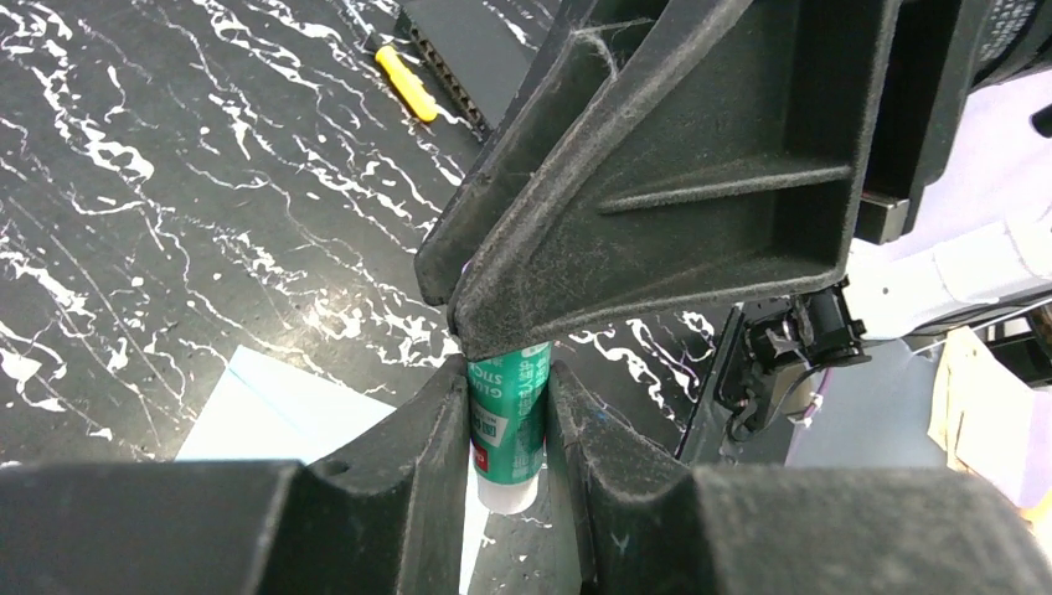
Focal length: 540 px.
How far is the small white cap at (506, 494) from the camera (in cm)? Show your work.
Actual size ≈ 1.5 cm
Opposite edges: (478, 495), (536, 493)
Size in the image = √((536 - 478)² + (495 - 493)²) = 58 px
Depth = focal length · actual size / size in the image = 540 · 1.5 / 58 = 14.0 cm
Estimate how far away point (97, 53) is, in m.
0.407
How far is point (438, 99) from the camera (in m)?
0.544
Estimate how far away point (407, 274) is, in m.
0.461
